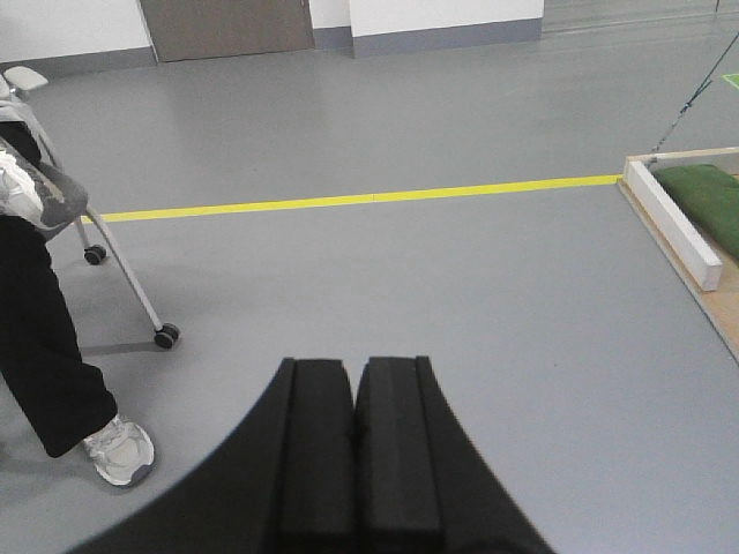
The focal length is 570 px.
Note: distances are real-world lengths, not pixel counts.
direct distance the spot at pixel <618, 429>–the spot at pixel <596, 47>: 7.2 feet
the spot at pixel <596, 47> or the spot at pixel <442, 347> farther away: the spot at pixel <596, 47>
the spot at pixel <193, 188> distance to camera: 6.8 feet
